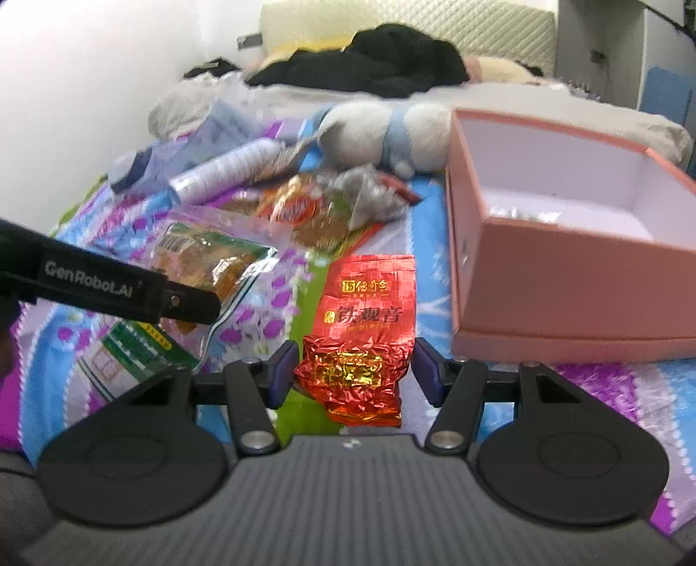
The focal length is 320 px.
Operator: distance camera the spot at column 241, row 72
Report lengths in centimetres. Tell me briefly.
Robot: Close to 165.4 cm.
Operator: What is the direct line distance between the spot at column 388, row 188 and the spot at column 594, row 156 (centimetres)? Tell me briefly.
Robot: 31.8 cm
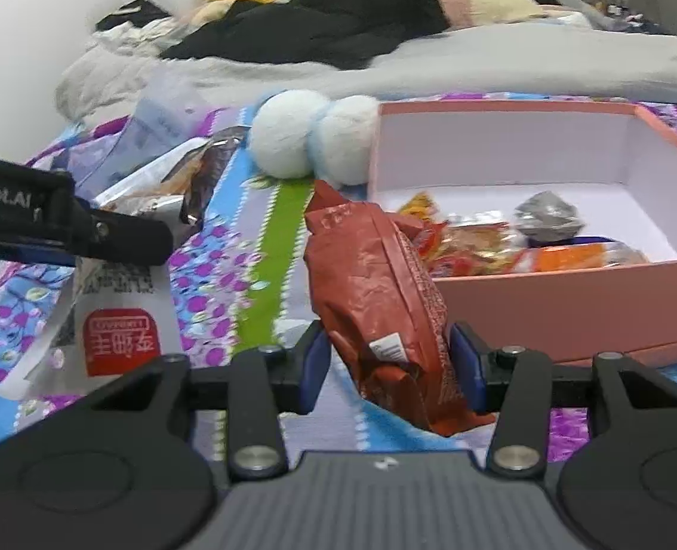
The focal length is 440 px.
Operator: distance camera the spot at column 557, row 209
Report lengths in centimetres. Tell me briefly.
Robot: Close to 42.1 cm.
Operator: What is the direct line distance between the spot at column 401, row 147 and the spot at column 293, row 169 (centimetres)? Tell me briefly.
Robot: 15.2 cm
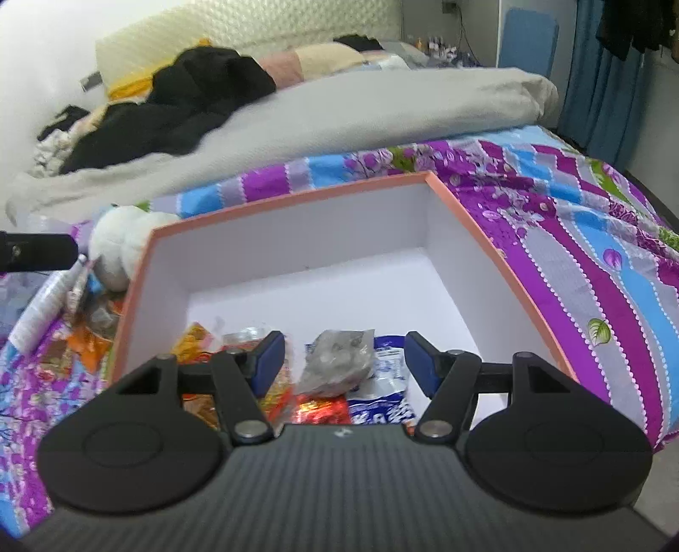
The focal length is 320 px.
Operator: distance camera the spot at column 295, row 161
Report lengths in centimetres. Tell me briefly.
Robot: Close to 51.1 cm.
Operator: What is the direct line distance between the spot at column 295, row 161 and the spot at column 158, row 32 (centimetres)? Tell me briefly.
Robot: 157.9 cm
